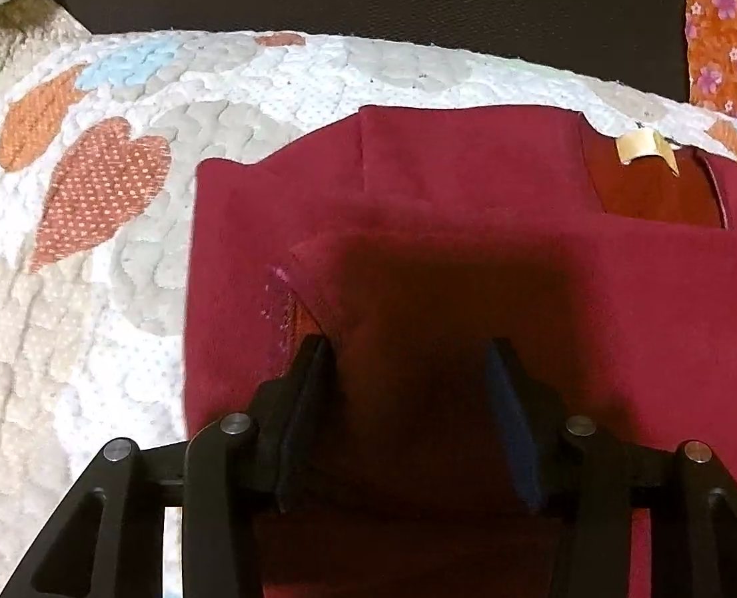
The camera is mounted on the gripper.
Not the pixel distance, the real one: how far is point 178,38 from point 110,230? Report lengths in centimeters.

19.8 centimeters

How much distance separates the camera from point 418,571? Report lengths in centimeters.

10.1 centimeters

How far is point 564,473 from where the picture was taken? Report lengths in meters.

0.067 meters

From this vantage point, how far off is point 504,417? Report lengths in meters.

0.093 meters

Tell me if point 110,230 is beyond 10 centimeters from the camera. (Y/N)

Y

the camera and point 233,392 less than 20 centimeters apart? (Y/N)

Y

